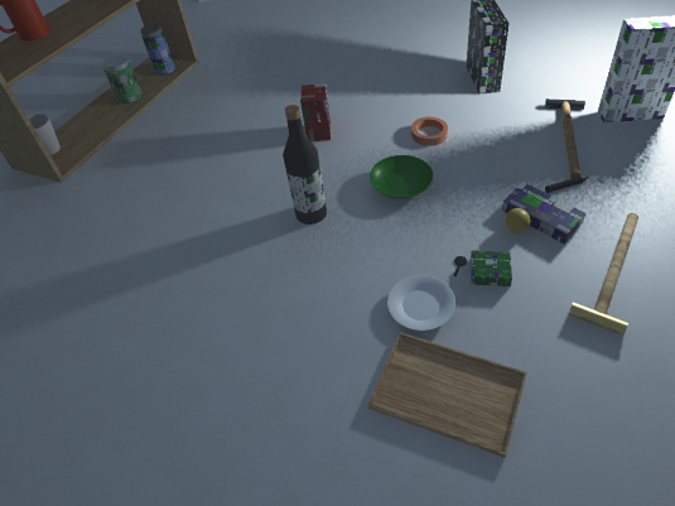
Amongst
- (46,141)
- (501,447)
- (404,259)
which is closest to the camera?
(501,447)

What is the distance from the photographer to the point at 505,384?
3.362 feet

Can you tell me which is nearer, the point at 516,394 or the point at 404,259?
the point at 516,394

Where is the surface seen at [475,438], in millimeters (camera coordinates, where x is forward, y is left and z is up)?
(966, -239, -321)

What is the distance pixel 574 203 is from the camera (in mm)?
1311

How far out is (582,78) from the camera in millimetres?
1655

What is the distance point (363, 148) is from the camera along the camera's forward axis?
1.524 metres

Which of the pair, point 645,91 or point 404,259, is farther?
point 645,91

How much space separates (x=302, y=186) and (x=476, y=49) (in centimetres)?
75.2

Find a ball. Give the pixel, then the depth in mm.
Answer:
(517, 220), 1228 mm

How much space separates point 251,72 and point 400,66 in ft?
1.581

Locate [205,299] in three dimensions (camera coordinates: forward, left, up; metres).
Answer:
(1.234, 0.278, -0.098)

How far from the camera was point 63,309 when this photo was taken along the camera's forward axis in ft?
4.121

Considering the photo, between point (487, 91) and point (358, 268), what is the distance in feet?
2.516

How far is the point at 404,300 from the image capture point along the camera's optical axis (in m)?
1.171

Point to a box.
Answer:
[646, 67]

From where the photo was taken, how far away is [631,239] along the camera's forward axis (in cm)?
120.3

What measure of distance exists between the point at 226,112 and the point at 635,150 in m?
1.162

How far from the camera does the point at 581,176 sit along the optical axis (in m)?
1.372
